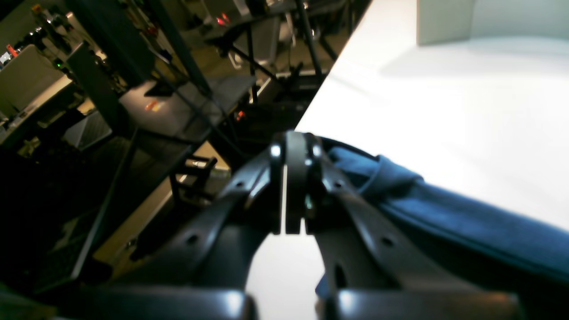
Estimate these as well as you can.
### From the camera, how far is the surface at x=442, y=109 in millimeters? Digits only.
458

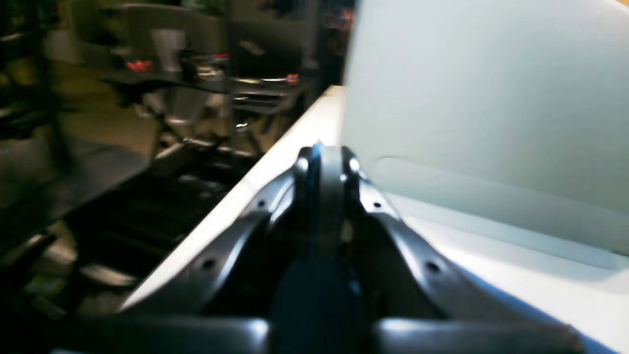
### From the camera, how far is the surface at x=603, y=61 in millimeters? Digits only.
413

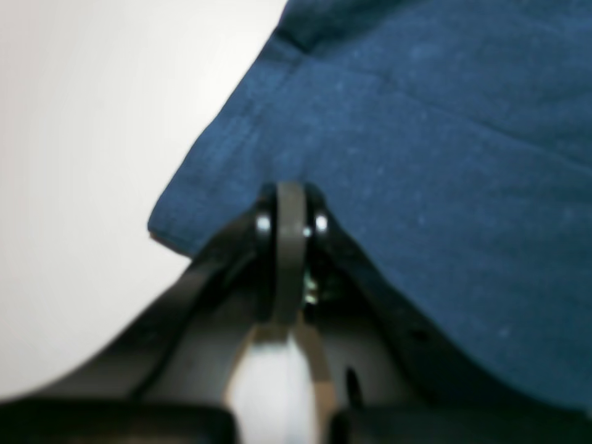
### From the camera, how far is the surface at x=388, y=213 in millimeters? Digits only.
126

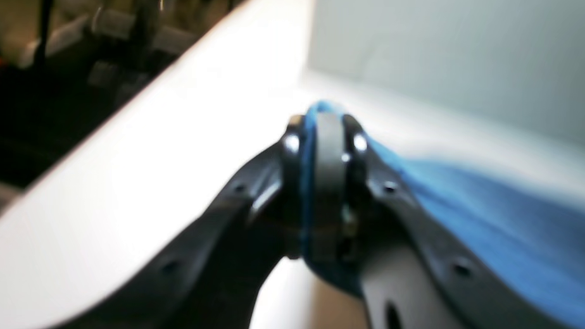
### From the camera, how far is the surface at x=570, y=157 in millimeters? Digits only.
520

